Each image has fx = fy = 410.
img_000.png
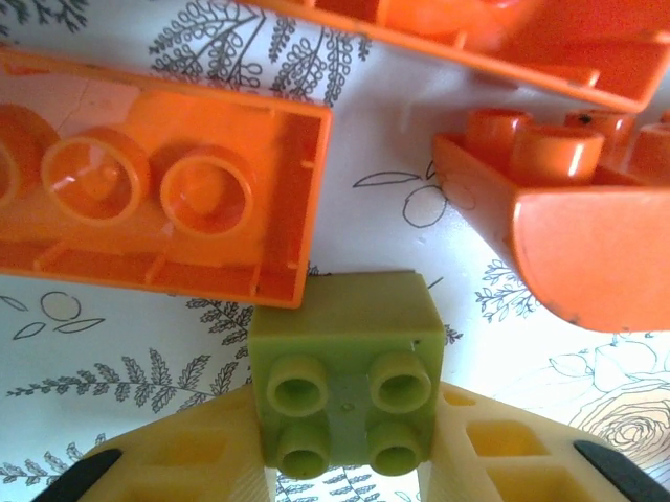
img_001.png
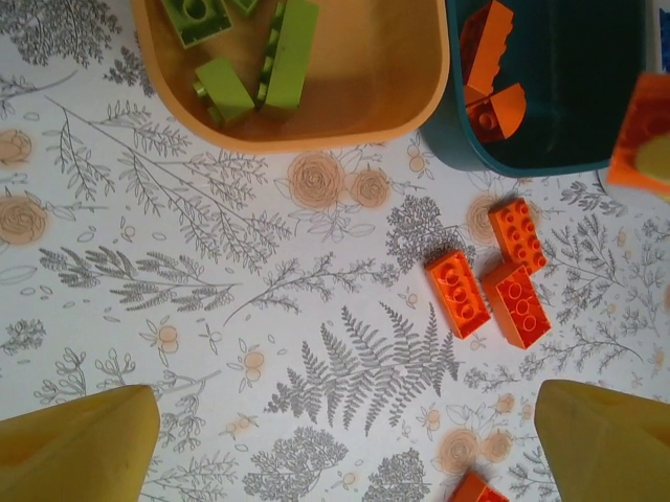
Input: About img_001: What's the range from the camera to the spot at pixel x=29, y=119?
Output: 22.3 centimeters.
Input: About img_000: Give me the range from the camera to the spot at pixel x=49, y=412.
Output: 9.2 centimeters.
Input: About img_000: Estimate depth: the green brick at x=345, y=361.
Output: 6.7 centimeters.
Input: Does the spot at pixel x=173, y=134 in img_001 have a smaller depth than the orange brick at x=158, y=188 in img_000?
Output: No.
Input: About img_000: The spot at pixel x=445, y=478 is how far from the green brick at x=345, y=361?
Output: 2.8 centimeters.
